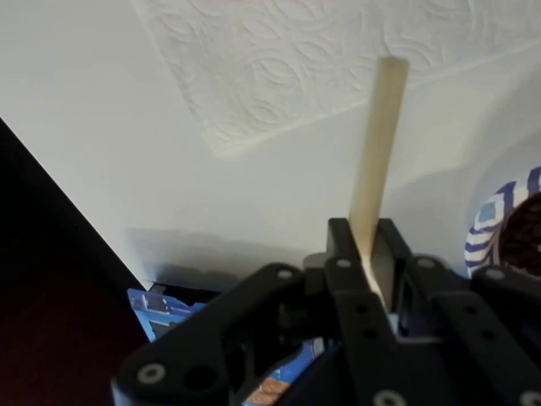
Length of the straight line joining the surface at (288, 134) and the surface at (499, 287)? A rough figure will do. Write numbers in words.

twenty centimetres

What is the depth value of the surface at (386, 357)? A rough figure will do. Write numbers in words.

eight centimetres

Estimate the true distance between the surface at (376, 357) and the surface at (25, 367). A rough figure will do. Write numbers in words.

ninety-three centimetres

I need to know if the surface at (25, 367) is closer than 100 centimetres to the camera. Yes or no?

yes

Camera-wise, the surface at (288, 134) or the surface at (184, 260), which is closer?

the surface at (288, 134)

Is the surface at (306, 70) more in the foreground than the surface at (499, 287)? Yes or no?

no

